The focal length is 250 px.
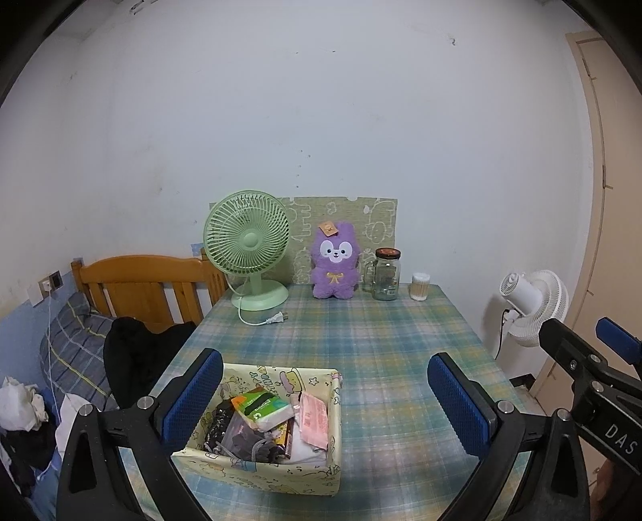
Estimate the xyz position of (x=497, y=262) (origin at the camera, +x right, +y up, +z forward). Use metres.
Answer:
(0.654, 0.069, 0.762)

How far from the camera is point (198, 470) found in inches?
8.02

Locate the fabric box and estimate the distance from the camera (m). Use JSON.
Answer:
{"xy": [257, 473], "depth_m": 0.188}

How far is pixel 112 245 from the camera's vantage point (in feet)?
2.478

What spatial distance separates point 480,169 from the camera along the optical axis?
639 mm

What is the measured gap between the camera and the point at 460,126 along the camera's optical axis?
58.7 centimetres

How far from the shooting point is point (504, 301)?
0.826m

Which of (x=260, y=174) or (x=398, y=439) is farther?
(x=260, y=174)

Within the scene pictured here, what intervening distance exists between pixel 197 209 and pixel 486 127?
1013 millimetres

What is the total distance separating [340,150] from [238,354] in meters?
0.602

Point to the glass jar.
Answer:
(387,275)

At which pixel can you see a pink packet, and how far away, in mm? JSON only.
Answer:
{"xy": [315, 420], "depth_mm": 274}

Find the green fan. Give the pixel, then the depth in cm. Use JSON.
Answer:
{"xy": [249, 257], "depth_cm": 55.9}

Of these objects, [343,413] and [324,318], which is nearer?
[343,413]

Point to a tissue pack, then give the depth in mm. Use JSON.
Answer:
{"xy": [262, 409], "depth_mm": 264}

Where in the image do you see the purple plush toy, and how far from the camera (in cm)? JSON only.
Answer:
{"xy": [334, 261], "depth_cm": 68.0}

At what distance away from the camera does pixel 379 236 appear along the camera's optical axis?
0.746 meters

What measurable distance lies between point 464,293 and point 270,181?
2.542ft

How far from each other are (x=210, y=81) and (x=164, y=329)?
0.971 m

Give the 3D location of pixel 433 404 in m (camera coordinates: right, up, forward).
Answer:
(0.186, -0.211, 0.352)

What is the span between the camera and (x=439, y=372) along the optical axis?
9.4 centimetres

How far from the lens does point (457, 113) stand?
1.866 feet

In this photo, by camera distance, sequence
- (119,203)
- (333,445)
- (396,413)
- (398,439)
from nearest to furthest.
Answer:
(333,445)
(398,439)
(396,413)
(119,203)
